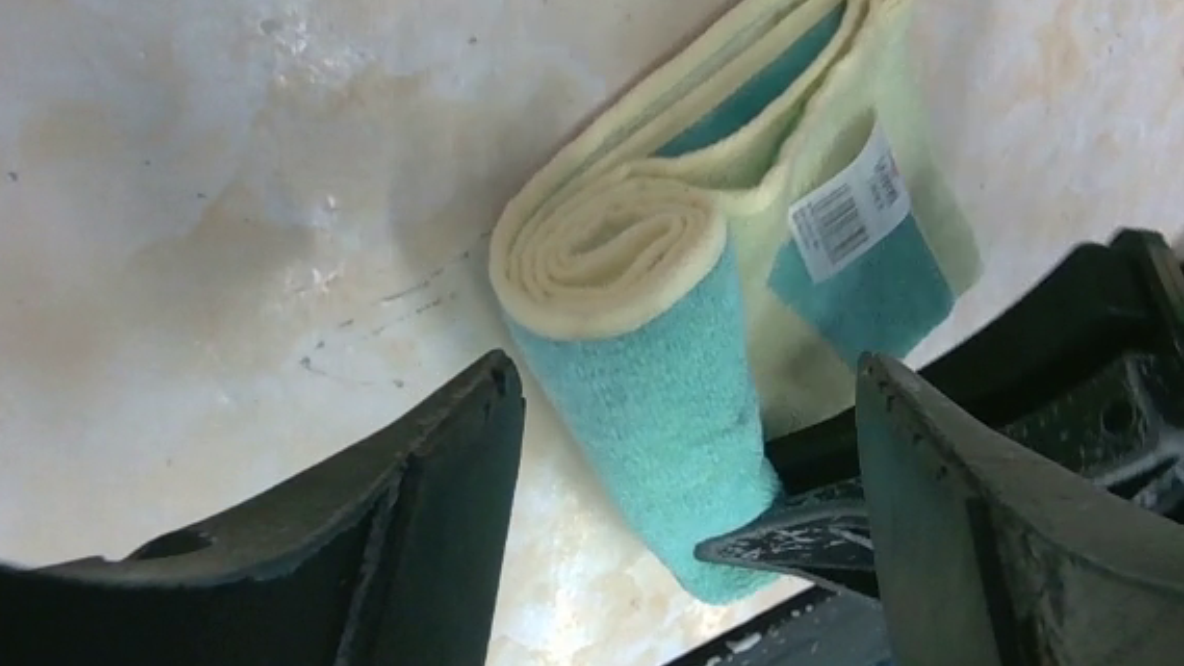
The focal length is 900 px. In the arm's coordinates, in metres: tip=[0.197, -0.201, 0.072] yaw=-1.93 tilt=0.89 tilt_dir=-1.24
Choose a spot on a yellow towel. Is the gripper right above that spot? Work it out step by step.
Yellow towel: pixel (633, 248)
Where the gripper would land: (579, 322)
Error right in the picture ≈ 0.015 m
Error up in the picture ≈ 0.011 m
Picture right, in the arm's axes = (cos(yaw), sin(yaw)) = (cos(-1.93), sin(-1.93)) = (-0.352, -0.936)
Picture up, in the arm's axes = (-sin(yaw), cos(yaw)) = (0.936, -0.352)
Move = error right × picture right + error up × picture up = 0.015 × (-0.352, -0.936) + 0.011 × (0.936, -0.352) = (0.005, -0.018) m
Goal = tip + move = (0.197, -0.201) + (0.005, -0.018) = (0.202, -0.219) m
Distance to move = √(0.005² + (-0.018)²) = 0.019 m
Lined up (within 0.02 m)? 0.019 < 0.02, so yes
